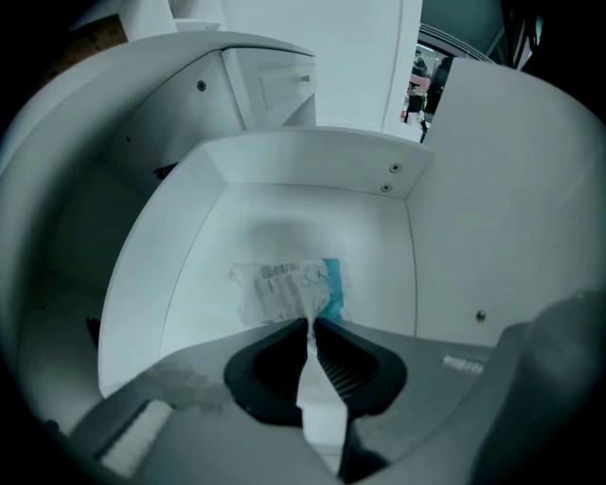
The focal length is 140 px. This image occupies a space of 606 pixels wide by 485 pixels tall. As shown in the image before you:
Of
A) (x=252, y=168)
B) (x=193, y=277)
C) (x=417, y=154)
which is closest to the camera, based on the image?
(x=417, y=154)

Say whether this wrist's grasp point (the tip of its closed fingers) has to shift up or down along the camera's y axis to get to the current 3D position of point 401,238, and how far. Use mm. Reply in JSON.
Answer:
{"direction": "up", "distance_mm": 62}

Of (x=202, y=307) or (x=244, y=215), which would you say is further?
(x=244, y=215)

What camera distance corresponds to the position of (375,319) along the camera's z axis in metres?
0.13

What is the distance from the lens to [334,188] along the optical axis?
0.19 m

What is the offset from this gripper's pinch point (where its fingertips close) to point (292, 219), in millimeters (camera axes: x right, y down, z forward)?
(-25, -86, 62)

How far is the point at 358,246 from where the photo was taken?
15.4cm

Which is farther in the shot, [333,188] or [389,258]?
[333,188]

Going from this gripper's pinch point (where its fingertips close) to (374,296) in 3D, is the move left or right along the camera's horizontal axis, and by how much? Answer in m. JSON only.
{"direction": "right", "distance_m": 0.062}

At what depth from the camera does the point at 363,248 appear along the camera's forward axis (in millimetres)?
153

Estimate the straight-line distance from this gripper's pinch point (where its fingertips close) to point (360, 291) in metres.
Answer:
0.06

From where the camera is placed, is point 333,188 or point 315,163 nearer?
point 315,163

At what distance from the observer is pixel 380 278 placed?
141mm

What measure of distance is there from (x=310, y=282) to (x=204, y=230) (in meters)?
0.17

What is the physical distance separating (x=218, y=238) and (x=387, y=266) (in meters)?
0.21

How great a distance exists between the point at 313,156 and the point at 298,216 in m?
0.07

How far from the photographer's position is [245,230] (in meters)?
0.17

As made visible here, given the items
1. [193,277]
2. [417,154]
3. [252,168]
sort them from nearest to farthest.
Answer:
[417,154], [193,277], [252,168]

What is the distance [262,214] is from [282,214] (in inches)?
1.05

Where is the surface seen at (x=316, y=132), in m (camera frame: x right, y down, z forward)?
(0.011, -0.118, 0.125)

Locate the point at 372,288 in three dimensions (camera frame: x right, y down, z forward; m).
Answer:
(0.069, 0.045, 0.137)

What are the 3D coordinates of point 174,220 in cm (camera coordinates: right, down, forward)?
(-16.5, -3.2, 14.0)

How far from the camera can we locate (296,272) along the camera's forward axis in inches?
4.79

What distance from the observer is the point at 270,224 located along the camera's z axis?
171 mm

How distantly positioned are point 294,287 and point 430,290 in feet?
0.45

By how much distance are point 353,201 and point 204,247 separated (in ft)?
0.67

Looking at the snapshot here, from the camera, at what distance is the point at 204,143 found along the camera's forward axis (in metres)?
0.14
